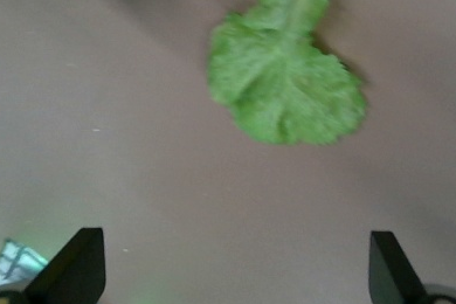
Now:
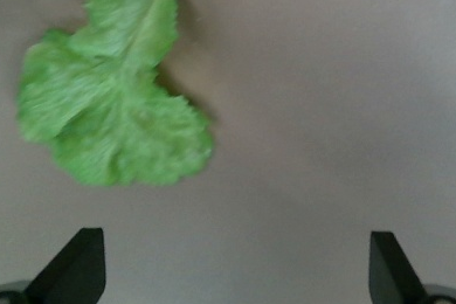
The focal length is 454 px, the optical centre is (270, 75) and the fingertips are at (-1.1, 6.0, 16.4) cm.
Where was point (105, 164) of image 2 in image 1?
[275, 124]
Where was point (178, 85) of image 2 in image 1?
[332, 50]
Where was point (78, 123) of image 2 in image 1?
[252, 89]
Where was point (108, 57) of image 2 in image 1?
[273, 30]
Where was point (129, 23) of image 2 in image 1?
[288, 0]
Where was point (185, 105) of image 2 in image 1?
[338, 67]
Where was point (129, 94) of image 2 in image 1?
[291, 59]
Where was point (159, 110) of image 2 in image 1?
[316, 70]
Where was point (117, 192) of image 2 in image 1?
[285, 150]
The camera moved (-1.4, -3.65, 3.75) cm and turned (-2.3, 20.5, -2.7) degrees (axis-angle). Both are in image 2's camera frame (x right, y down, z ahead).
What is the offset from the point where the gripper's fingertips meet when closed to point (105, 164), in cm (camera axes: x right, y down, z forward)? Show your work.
Same point in image 1: (275, 124)
Lens distortion: small
With the camera's turn undone = (275, 124) rotated by (2.3, -20.5, 2.7) degrees = (104, 104)
Parallax in y = 104 - 164 = -60 px
Pixels from centre = 104 - 75 = 29 px
Depth = (focal length * move down - pixels from centre * move ahead) / parallax = (454 * (-3.65) - 29 * 3.75) / (-60) = (-1657.1 - 108.75) / (-60) = -1765.85 / (-60) = 29.4 cm
Right of the camera = (x - centre x) * depth / focal length = (105 - 270) * 29.4 / 454 = -10.7 cm
Down from the camera = (y - centre y) * depth / focal length = (164 - 75) * 29.4 / 454 = 5.8 cm
Offset = (right, down, depth) - fingertips = (-10.7, 5.8, 29.4) - (-1.1, 6.0, 16.4) = (-9.6, -0.2, 13.0) cm
If I closed now, would that point be between the fingertips? no
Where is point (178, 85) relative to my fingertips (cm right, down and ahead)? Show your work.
Same point in image 1: (332, 50)
Lens distortion: small
With the camera's turn undone = (332, 50) rotated by (2.3, -20.5, 2.7) degrees = (169, 30)
Parallax in y = 30 - 85 = -55 px
Pixels from centre = 30 - 75 = -45 px
Depth = (focal length * move down - pixels from centre * move ahead) / parallax = (454 * (-3.65) - (-45) * 3.75) / (-55) = (-1657.1 - (-168.75)) / (-55) = -1488.35 / (-55) = 27.1 cm
Right of the camera = (x - centre x) * depth / focal length = (178 - 270) * 27.1 / 454 = -5.5 cm
Down from the camera = (y - centre y) * depth / focal length = (85 - 75) * 27.1 / 454 = 0.6 cm
Offset = (right, down, depth) - fingertips = (-5.5, 0.6, 27.1) - (-1.1, 6.0, 16.4) = (-4.4, -5.4, 10.7) cm
If I closed now, would that point be between the fingertips? no
